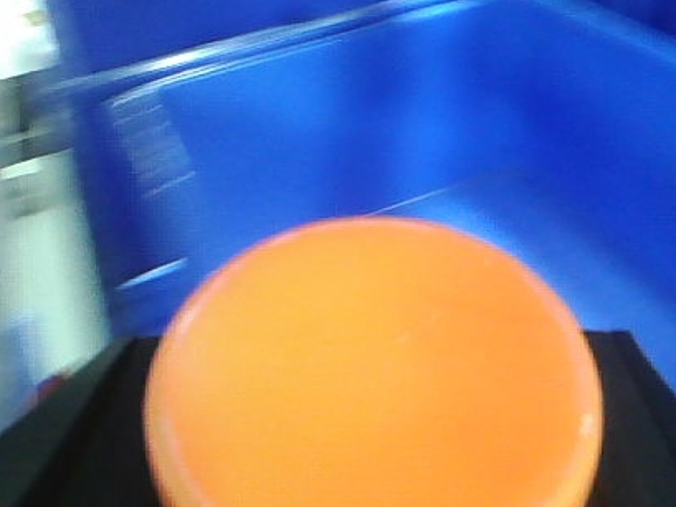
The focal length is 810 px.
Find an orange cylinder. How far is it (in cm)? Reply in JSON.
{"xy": [371, 374], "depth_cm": 8.3}
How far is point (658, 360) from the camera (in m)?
0.472
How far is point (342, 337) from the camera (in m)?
0.087
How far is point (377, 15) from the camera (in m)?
0.604
